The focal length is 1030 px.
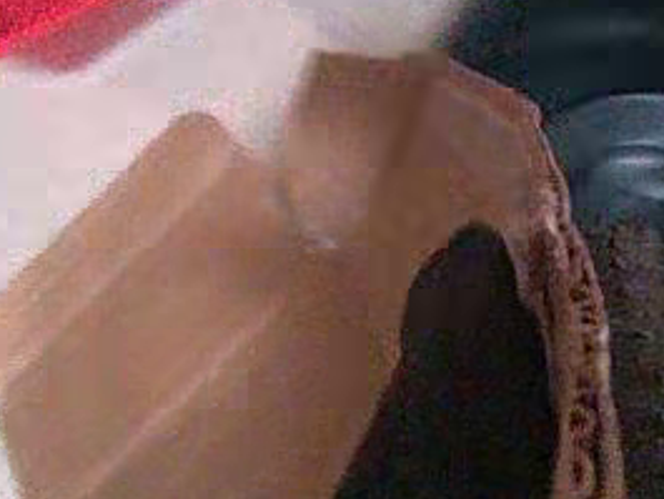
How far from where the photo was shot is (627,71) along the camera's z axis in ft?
1.826

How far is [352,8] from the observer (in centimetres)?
64.7

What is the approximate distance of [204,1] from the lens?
25.97 inches

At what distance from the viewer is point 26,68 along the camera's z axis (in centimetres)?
67.6
